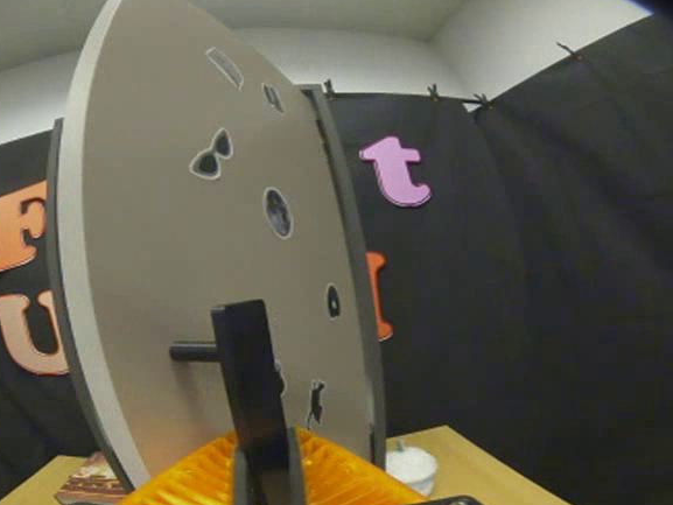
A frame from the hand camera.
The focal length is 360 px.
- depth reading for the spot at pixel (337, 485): 87 mm
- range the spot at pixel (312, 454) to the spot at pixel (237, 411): 35 mm
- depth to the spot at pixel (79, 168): 99 mm
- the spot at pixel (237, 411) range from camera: 107 mm
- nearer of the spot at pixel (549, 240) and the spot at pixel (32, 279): the spot at pixel (32, 279)
